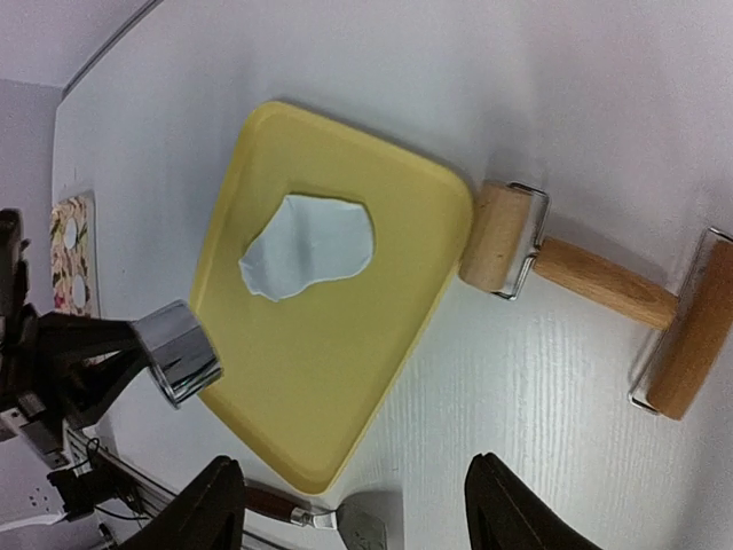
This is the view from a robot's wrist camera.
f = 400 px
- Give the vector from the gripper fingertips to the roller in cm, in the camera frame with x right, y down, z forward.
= (11.7, -5.4, 9.7)
